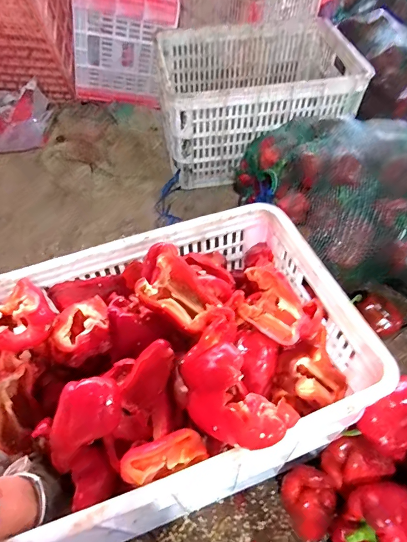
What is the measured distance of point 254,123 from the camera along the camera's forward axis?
3.047 ft

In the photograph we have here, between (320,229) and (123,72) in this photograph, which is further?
(123,72)

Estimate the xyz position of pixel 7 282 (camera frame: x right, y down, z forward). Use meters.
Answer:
(-0.289, 0.018, 0.548)

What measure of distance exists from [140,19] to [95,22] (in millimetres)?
125

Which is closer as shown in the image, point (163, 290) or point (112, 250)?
point (163, 290)

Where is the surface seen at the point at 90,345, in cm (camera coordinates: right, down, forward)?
(-14.9, 9.9, 49.0)

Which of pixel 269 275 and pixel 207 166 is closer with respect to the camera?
pixel 269 275

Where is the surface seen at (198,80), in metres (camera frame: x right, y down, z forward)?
(-0.016, -0.583, 1.132)

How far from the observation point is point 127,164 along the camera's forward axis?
1.094 metres

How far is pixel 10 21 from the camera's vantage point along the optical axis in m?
0.947

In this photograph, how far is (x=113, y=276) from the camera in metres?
0.612

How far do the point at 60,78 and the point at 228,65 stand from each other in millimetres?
522

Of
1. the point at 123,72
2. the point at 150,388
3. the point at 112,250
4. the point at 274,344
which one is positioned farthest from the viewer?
the point at 123,72

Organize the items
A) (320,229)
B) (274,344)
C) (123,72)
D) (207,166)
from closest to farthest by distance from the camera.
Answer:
1. (274,344)
2. (320,229)
3. (207,166)
4. (123,72)

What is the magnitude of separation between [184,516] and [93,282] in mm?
409

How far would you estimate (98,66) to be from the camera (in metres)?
1.114

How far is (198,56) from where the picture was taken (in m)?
1.081

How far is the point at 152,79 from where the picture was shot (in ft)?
3.831

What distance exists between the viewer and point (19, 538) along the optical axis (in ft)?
1.149

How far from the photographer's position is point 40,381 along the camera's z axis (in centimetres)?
52.4

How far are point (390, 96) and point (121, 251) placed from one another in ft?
2.876

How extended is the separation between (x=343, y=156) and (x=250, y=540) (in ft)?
2.247

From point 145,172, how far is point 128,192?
80 millimetres
